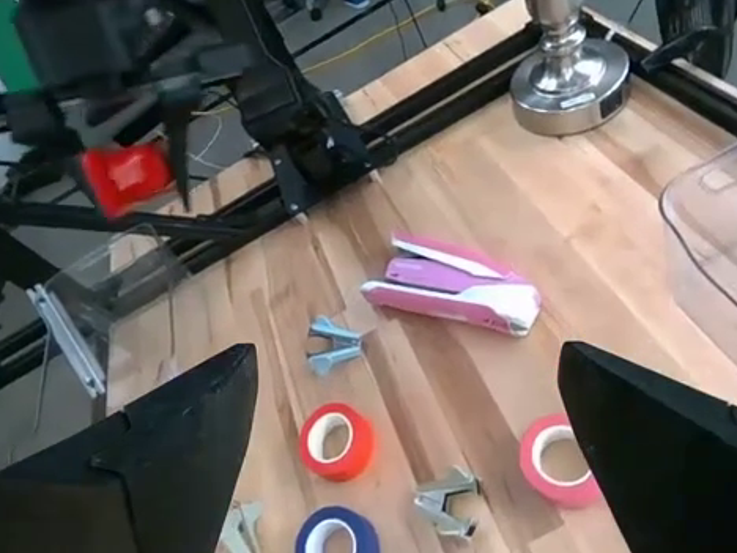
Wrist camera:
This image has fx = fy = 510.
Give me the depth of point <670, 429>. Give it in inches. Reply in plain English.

About 2.9 inches.

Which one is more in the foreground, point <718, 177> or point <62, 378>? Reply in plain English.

Point <718, 177> is the nearer one.

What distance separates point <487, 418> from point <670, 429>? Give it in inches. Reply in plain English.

About 14.5 inches, straight-line.

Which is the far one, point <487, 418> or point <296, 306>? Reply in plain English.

Point <296, 306>, I'd say.

